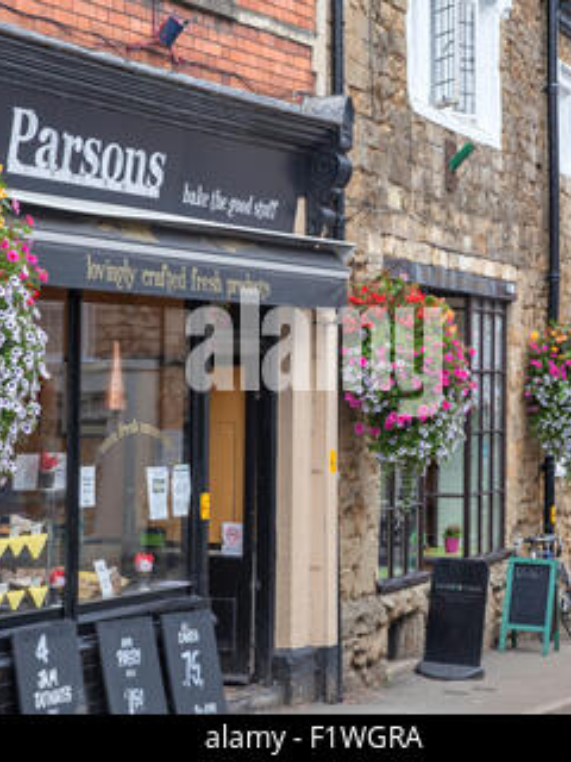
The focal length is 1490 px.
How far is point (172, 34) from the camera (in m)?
9.031
